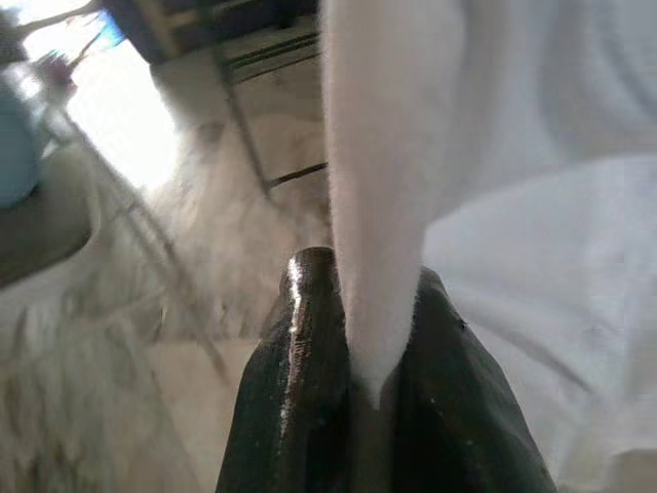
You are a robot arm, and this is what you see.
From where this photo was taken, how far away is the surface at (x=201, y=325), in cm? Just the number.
93.2
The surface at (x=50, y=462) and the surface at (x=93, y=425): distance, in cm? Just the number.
9.7
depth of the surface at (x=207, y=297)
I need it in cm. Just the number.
97.8
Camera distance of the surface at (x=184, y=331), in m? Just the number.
0.931
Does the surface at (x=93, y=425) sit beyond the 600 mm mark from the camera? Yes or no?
Yes.
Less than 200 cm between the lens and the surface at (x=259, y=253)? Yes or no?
Yes.
